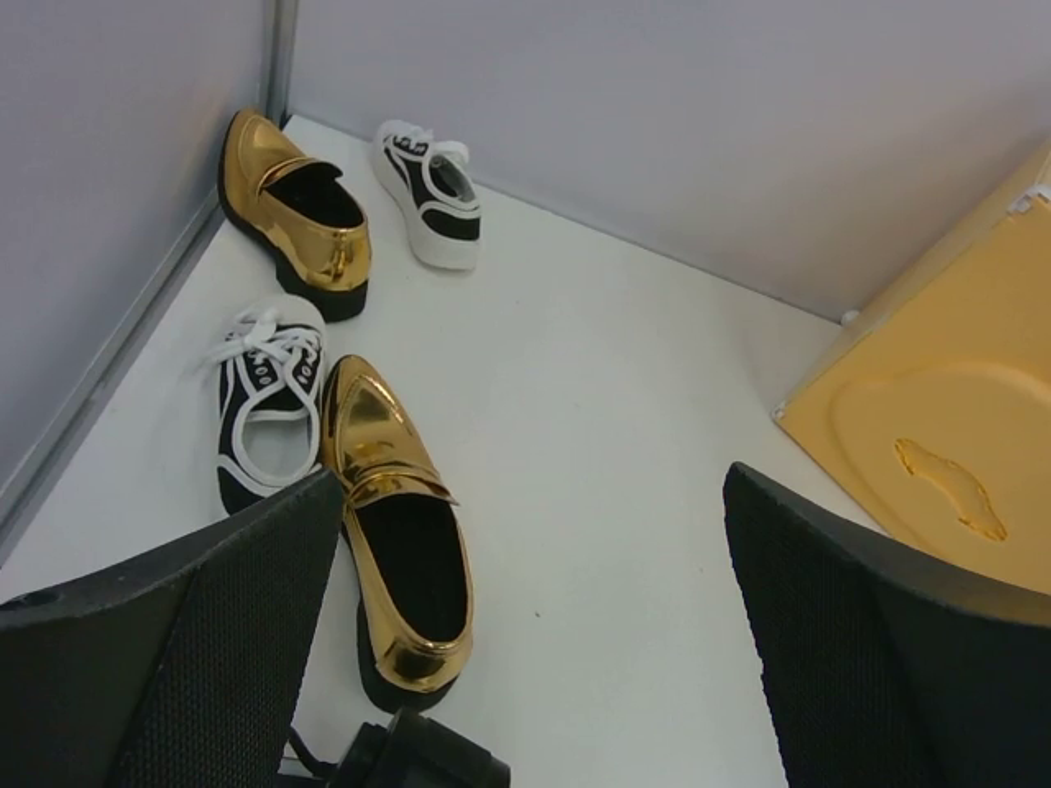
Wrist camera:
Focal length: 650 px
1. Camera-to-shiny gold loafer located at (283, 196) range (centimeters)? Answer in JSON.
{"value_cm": 61.0}
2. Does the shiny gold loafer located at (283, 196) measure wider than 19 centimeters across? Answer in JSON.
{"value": false}
